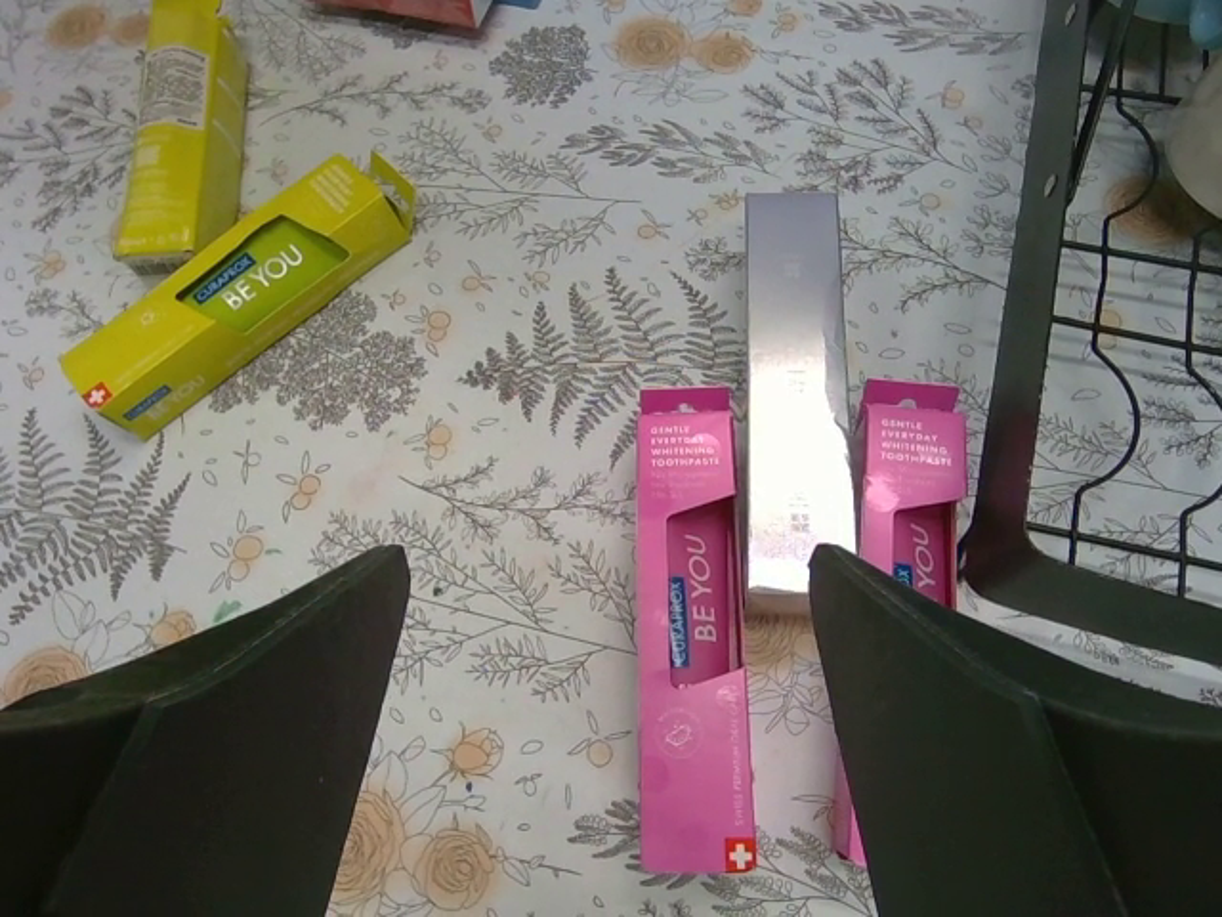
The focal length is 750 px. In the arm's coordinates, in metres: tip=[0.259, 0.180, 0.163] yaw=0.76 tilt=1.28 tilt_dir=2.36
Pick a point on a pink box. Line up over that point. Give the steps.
Pink box: pixel (697, 612)
Where the gripper would land: (644, 658)
Gap right in the picture ≈ 0.019 m
Gap up in the picture ≈ 0.016 m
Picture right, in the arm's axes = (cos(yaw), sin(yaw)) = (cos(0.76), sin(0.76)) = (0.725, 0.689)
Picture up, in the arm's axes = (-sin(yaw), cos(yaw)) = (-0.689, 0.725)
Move = gap right × picture right + gap up × picture up = 0.019 × (0.725, 0.689) + 0.016 × (-0.689, 0.725) = (0.003, 0.025) m
Goal = tip + move = (0.259, 0.180) + (0.003, 0.025) = (0.262, 0.205) m
Distance to move = √(0.003² + 0.025²) = 0.025 m
Already lined up (within 0.02 m)? 0.025 ≥ 0.02, so no
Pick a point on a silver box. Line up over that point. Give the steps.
Silver box: pixel (797, 421)
Where the gripper would land: (644, 658)
Gap right in the picture ≈ 0.057 m
Gap up in the picture ≈ 0.081 m
Picture right, in the arm's axes = (cos(yaw), sin(yaw)) = (cos(0.76), sin(0.76)) = (0.725, 0.689)
Picture up, in the arm's axes = (-sin(yaw), cos(yaw)) = (-0.689, 0.725)
Move = gap right × picture right + gap up × picture up = 0.057 × (0.725, 0.689) + 0.081 × (-0.689, 0.725) = (-0.014, 0.098) m
Goal = tip + move = (0.259, 0.180) + (-0.014, 0.098) = (0.245, 0.278) m
Distance to move = √((-0.014)² + 0.098²) = 0.099 m
Already lined up (within 0.02 m)? 0.099 ≥ 0.02, so no
